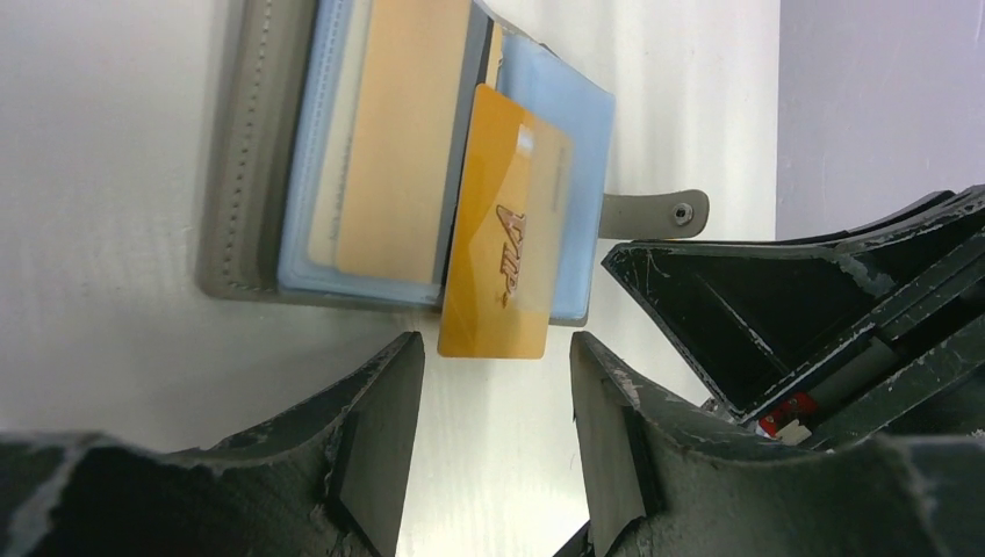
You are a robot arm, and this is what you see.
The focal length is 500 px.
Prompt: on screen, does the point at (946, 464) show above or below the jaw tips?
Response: Below.

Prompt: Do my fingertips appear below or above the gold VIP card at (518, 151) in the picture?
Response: Below.

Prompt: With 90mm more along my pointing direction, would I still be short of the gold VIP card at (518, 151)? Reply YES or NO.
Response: NO.

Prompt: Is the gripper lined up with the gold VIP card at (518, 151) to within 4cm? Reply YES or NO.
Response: YES.

